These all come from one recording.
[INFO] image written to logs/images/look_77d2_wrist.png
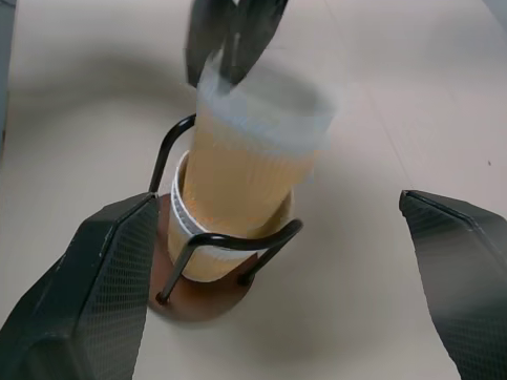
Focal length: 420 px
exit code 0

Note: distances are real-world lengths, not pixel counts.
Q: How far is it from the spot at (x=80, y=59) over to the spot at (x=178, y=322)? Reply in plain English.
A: I get 258 millimeters.
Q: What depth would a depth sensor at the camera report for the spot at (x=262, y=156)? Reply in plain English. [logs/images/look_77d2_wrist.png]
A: 193 millimeters, roughly.
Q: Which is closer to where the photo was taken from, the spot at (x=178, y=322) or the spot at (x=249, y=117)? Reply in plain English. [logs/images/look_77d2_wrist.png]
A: The spot at (x=249, y=117) is in front.
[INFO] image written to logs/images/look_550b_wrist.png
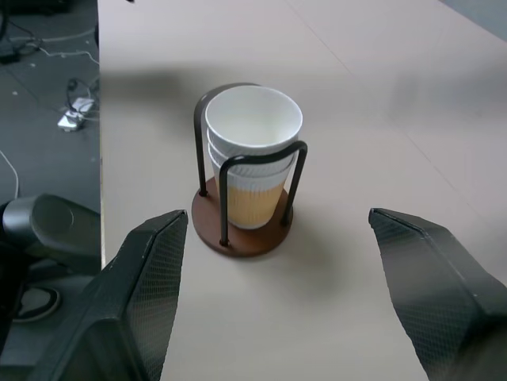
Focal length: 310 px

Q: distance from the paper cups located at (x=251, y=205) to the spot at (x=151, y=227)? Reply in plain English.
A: Best guess: 178 millimeters.
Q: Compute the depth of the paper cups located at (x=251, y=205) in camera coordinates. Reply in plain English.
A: 257 millimeters from the camera.
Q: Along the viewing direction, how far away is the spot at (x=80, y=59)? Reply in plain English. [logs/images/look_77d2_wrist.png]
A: Roughly 381 millimeters.
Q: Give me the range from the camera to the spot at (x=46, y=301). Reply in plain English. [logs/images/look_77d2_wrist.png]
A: Approximately 62 millimeters.
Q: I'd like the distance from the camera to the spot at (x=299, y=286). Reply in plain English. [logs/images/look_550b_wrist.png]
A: 277 millimeters or so.
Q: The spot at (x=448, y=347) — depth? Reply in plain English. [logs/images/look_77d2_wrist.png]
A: About 82 millimeters from the camera.
